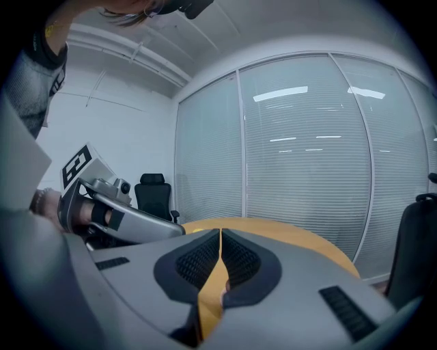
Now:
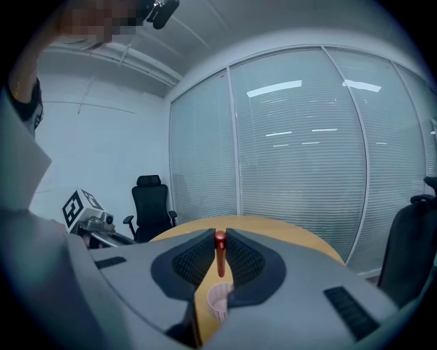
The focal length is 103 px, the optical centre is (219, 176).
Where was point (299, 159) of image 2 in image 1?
[305, 163]
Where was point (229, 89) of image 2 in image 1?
[237, 93]
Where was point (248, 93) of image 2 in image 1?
[254, 97]
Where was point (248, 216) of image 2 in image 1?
[253, 218]
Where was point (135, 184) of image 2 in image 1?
[138, 182]
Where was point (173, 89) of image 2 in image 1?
[182, 89]
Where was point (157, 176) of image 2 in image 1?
[161, 175]
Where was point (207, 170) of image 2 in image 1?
[213, 171]
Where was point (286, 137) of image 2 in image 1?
[290, 142]
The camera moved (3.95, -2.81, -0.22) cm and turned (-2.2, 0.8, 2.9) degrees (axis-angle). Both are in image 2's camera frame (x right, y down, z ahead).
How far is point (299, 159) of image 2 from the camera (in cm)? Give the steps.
In image 1: (305, 163)
Lens distortion: too large to triangulate
Depth ≈ 65.9 cm
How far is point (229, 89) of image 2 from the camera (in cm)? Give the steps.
In image 1: (237, 93)
Lens distortion: too large to triangulate
Depth ≈ 90.5 cm
